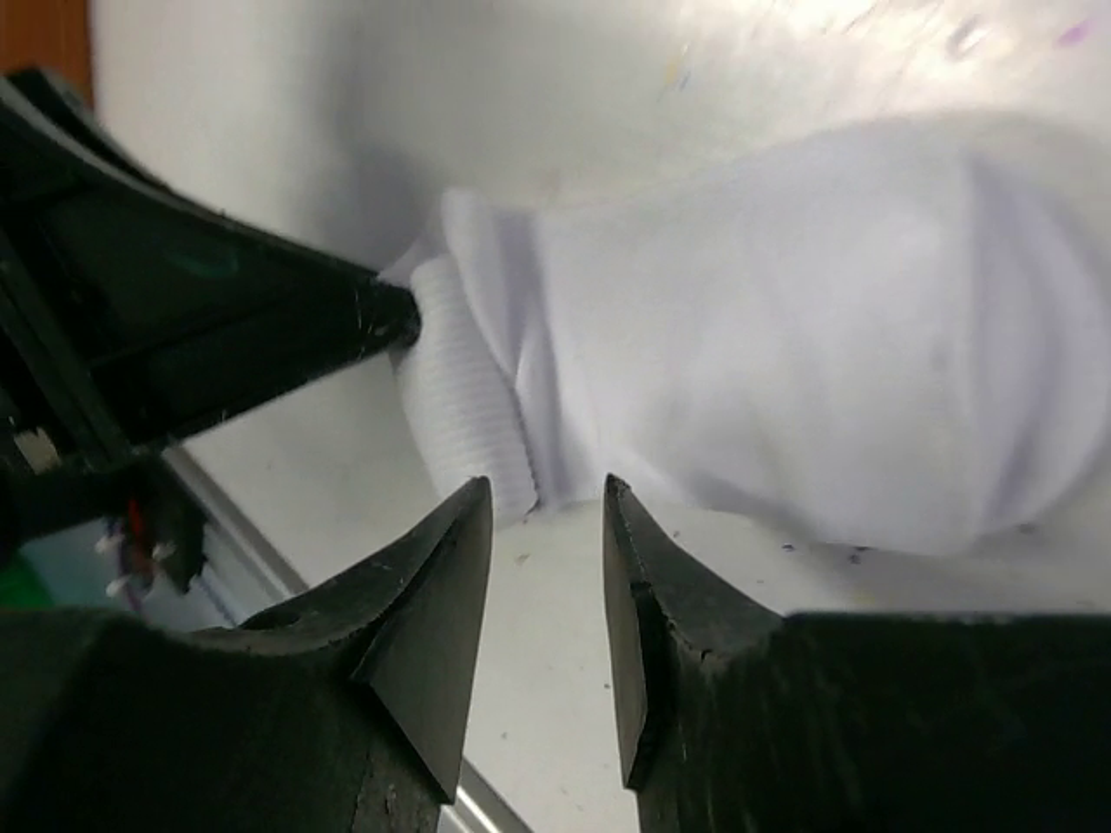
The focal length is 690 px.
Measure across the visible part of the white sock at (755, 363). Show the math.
Actual size ≈ 7.8 cm
Edge pixels: (732, 165), (774, 516)
Size in pixels = √((774 - 732)² + (516 - 165)²) = 354 px
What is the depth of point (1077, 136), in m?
0.11
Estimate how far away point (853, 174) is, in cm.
12.8
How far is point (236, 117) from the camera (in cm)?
26.1
